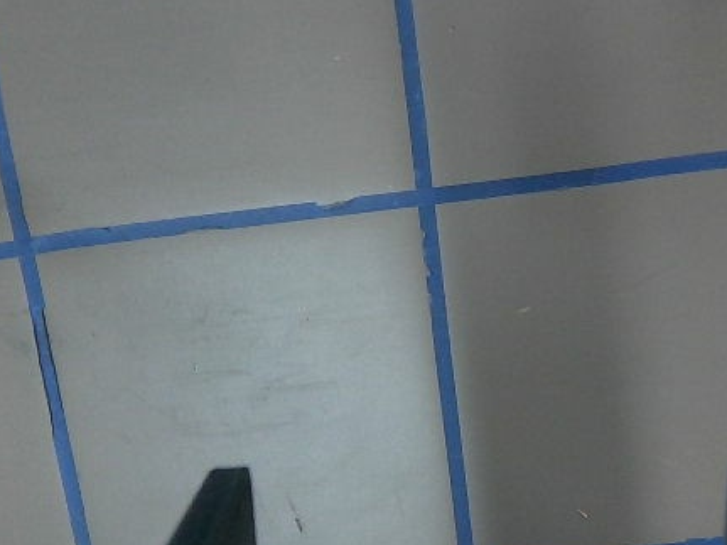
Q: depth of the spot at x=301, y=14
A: About 45.0 cm.
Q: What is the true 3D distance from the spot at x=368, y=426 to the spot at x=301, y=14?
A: About 24.1 cm.
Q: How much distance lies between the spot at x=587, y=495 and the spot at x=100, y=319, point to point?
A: About 30.9 cm.
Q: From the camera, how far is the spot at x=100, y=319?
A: About 47.4 cm.
